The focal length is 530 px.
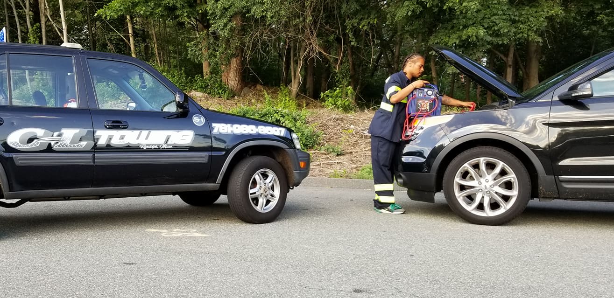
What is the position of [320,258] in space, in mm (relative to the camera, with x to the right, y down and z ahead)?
(104, 870, 4211)

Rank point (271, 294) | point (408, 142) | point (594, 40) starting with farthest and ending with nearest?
point (594, 40)
point (408, 142)
point (271, 294)

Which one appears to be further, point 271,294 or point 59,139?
point 59,139

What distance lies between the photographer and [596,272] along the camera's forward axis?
3914mm

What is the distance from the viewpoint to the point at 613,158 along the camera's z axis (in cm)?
506

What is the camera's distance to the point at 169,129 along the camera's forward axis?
5109mm

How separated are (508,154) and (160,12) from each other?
61.0 ft

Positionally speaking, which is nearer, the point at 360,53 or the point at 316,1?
the point at 316,1

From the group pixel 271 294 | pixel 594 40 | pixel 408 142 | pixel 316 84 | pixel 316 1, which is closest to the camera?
pixel 271 294

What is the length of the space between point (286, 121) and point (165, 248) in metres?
7.63

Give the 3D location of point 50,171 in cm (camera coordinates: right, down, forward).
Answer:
(-221, 19, 457)

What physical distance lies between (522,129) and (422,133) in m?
1.01

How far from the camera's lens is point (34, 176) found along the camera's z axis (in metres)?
4.51

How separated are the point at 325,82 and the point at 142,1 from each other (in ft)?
32.5

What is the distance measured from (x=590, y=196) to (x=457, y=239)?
1.44 m

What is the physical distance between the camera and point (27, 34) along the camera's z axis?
31.5 meters

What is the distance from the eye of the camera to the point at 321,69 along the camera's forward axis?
92.2 ft

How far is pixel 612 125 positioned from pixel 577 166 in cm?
50

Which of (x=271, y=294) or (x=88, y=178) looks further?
(x=88, y=178)

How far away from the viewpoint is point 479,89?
969 inches

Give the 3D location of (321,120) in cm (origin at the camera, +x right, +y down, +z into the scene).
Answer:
(35, -67, 1227)

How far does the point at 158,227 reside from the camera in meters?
5.40

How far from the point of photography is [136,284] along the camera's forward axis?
353 centimetres
